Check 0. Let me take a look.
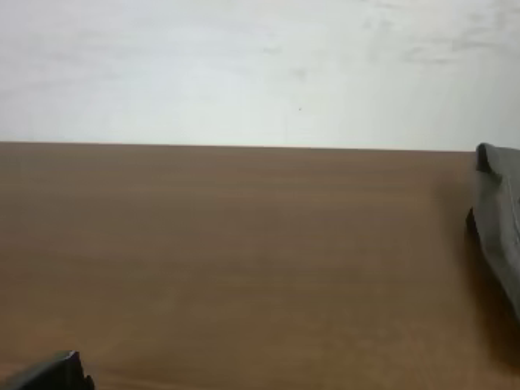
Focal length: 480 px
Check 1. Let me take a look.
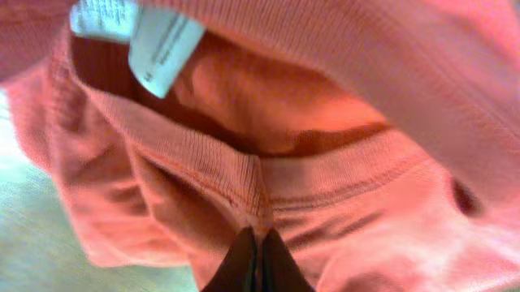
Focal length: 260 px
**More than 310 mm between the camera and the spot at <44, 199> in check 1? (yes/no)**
No

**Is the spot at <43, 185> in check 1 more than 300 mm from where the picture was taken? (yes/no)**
No

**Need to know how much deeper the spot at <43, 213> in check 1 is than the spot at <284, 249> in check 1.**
111 mm behind.

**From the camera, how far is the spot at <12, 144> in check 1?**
172 mm, roughly.

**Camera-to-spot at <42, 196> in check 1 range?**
The depth is 182 mm.

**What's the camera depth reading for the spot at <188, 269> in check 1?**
The camera is 193 mm from the spot at <188, 269> in check 1.

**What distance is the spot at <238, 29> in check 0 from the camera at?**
It's about 575 mm away.

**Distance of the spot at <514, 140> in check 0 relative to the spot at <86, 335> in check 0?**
About 521 mm apart.

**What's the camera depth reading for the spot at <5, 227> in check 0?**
Estimated at 500 mm.

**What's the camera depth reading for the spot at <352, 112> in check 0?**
Roughly 594 mm.

